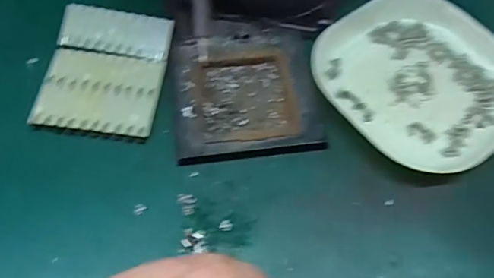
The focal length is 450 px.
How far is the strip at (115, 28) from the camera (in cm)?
33.8
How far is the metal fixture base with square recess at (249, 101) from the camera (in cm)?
32.3
